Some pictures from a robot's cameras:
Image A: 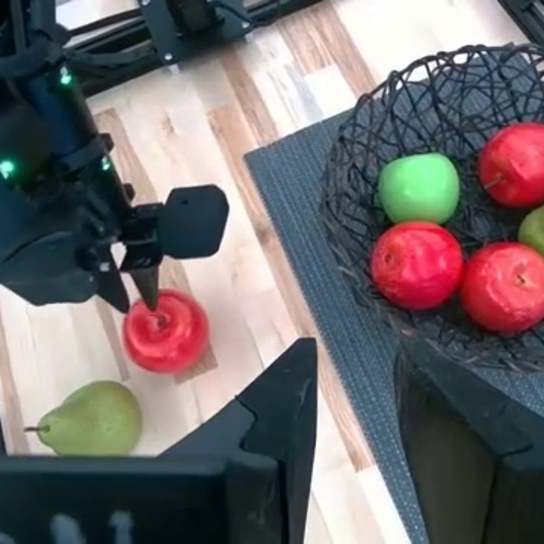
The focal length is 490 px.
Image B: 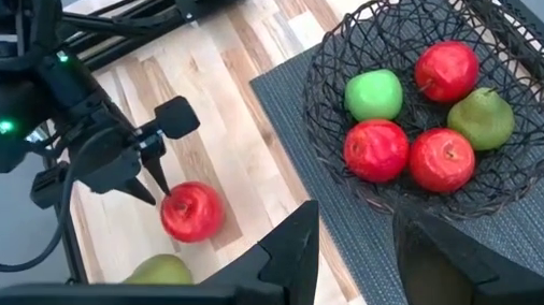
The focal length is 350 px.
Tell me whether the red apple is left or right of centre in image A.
Right.
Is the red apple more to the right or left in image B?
Right.
